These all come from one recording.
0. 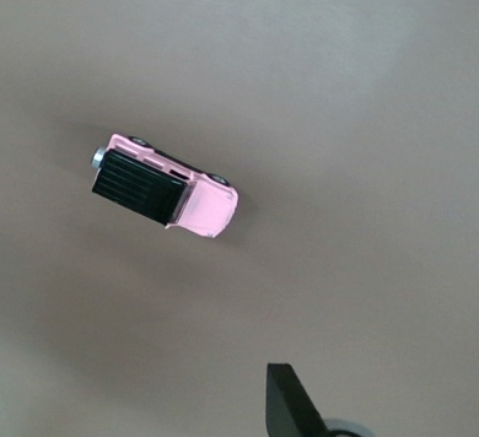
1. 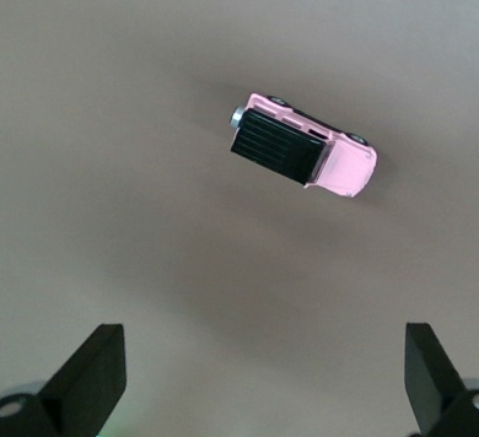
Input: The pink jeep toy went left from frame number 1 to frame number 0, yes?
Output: yes
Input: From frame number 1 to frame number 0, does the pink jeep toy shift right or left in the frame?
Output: left
